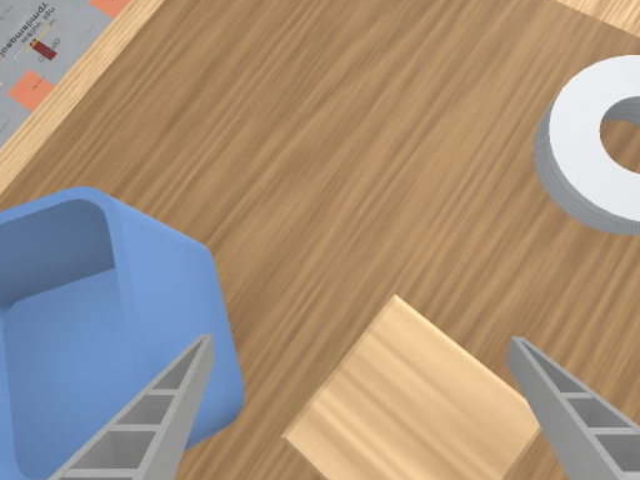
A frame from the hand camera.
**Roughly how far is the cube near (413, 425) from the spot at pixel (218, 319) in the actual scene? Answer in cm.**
8.6

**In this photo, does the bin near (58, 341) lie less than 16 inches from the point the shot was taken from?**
yes

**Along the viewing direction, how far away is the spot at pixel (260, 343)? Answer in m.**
0.181

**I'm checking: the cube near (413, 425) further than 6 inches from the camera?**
no

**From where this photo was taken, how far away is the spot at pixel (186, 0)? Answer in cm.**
22.4

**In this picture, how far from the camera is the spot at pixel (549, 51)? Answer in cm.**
19.1

